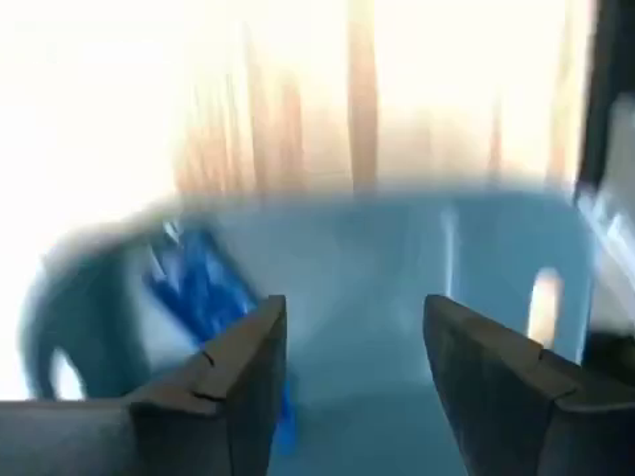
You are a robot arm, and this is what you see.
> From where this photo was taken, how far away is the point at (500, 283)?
8.8 inches
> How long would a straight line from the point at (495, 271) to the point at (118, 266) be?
7.5 inches
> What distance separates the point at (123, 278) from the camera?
8.0 inches
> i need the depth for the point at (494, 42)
8.8 inches
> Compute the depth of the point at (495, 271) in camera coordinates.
8.9 inches
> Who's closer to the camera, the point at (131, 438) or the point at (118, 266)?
the point at (131, 438)
